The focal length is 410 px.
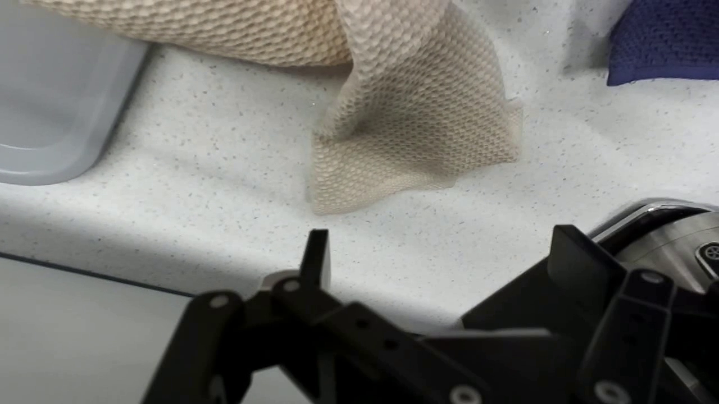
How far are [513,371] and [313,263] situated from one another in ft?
0.217

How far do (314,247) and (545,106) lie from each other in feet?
0.769

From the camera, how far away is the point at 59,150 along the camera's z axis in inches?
10.66

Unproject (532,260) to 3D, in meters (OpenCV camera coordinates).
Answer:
(0.182, 0.061, 0.438)

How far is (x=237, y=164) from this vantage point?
1.000 ft

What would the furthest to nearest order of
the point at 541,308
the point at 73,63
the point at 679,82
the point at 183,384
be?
the point at 541,308, the point at 679,82, the point at 73,63, the point at 183,384

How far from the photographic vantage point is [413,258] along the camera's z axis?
40.9 cm

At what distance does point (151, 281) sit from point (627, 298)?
395 millimetres

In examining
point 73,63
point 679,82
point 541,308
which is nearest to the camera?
point 73,63

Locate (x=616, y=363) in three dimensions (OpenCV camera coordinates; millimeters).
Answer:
(47, 30, 77)

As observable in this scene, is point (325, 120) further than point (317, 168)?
No

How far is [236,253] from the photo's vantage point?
1.226 ft

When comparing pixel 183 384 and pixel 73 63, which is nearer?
pixel 183 384

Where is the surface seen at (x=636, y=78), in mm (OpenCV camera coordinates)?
(167, -76, 251)

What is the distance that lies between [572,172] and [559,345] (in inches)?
11.70

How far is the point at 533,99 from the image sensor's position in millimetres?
293

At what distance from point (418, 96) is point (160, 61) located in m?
0.153

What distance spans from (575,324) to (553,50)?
0.287m

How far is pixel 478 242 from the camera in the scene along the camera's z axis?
0.404 metres

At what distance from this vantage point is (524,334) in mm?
99

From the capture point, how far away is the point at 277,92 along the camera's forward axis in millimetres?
268

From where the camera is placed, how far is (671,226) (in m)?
0.407
